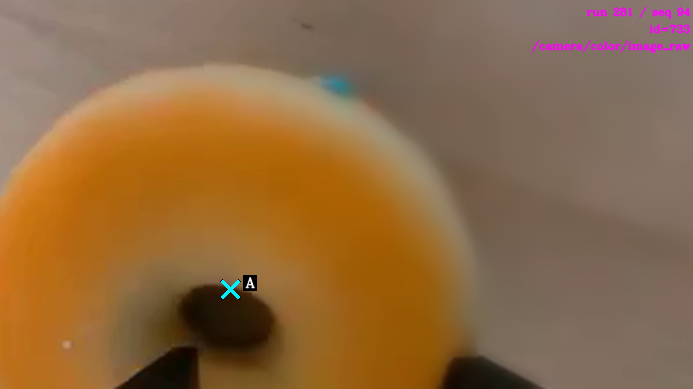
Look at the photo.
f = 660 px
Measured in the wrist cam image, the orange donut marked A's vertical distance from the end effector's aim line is 1.5 cm up.
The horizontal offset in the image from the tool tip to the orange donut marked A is 1.6 cm to the left.
